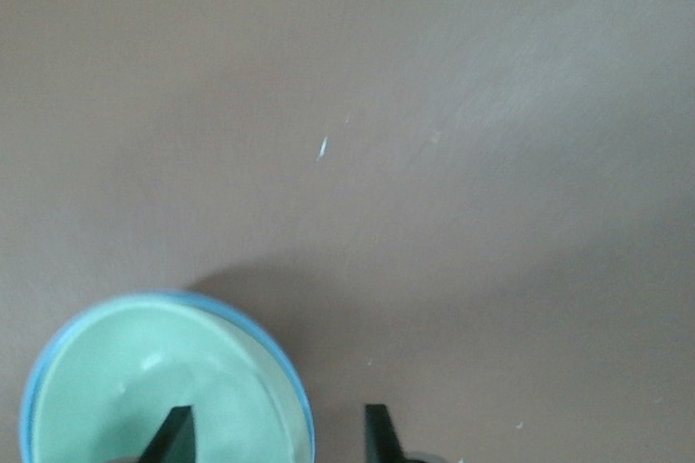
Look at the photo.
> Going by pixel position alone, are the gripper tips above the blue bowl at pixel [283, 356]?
No.
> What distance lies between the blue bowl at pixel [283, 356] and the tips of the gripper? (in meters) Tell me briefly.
The blue bowl at pixel [283, 356] is located 0.061 meters from the end effector's fingertips.
